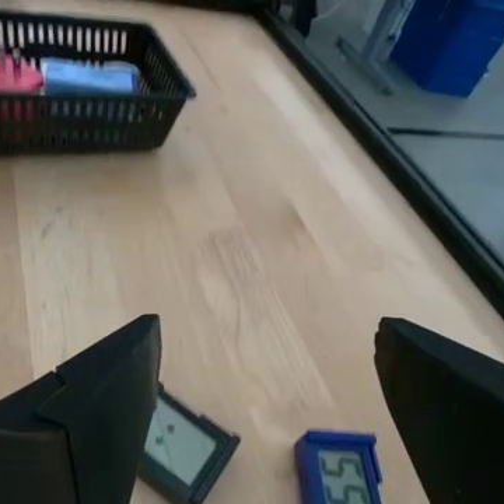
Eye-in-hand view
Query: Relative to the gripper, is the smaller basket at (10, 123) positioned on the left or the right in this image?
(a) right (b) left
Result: b
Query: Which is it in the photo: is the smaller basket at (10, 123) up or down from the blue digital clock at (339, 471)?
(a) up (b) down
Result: a
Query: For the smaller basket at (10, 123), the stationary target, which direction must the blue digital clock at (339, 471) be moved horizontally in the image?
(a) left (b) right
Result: a
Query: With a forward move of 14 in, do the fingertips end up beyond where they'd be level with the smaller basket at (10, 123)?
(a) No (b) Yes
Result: b
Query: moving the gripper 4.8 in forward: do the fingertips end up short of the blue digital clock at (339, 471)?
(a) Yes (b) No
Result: b
